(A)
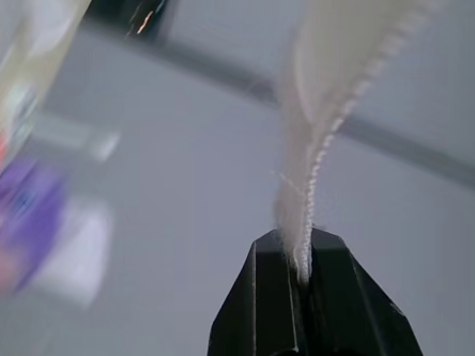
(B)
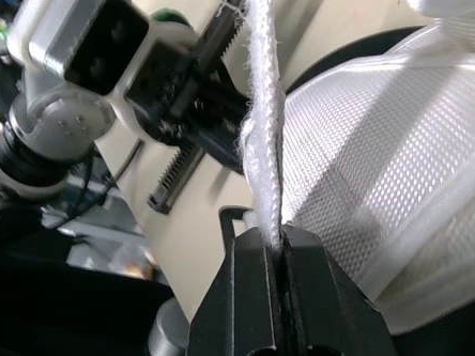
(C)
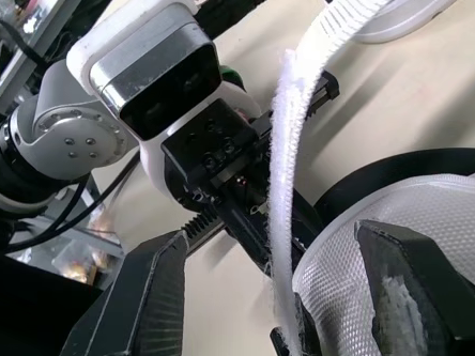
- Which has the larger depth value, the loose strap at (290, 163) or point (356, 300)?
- Point (356, 300).
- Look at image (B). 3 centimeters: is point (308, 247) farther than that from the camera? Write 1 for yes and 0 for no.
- 1
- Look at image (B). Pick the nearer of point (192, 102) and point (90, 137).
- Point (192, 102).
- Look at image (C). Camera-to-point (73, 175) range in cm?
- 26.5 centimeters.
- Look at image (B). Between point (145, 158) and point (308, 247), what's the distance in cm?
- 29.7 centimeters.
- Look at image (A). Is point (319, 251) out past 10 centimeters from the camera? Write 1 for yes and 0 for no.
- 0
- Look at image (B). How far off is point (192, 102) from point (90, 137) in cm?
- 12.0 centimeters.
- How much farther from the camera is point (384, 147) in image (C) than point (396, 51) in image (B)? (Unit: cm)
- 6.7 centimeters.
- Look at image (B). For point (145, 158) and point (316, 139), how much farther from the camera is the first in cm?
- 23.0 centimeters.
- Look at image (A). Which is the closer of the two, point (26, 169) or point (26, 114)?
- Point (26, 169).
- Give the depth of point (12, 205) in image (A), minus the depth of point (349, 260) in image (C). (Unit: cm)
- 34.5 centimeters.
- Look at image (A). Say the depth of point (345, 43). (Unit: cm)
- 9.5 centimeters.
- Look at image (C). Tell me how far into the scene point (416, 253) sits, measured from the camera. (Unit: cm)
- 7.6 centimeters.
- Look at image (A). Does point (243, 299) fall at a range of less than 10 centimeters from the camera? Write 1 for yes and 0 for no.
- 1
